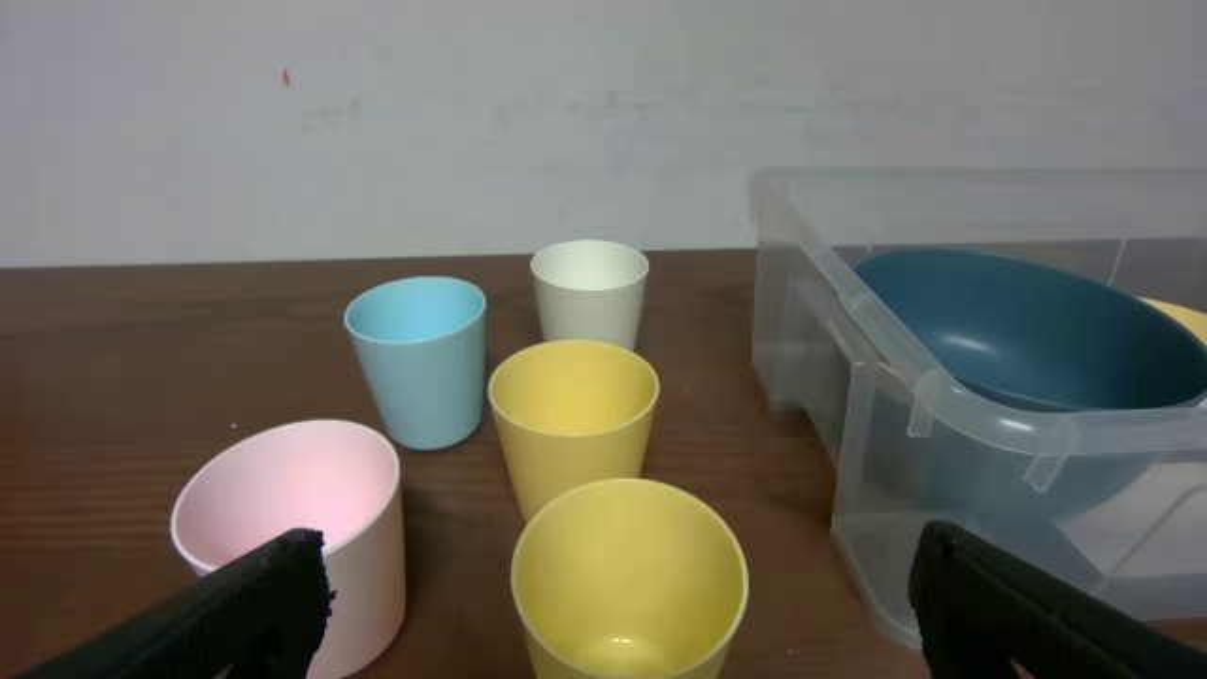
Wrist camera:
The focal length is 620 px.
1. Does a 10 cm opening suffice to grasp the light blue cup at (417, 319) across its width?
Yep.
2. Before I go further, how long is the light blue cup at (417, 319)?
9.9 cm.
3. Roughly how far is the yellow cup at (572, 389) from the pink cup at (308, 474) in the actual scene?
12.8 cm.
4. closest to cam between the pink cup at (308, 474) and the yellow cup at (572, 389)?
The pink cup.
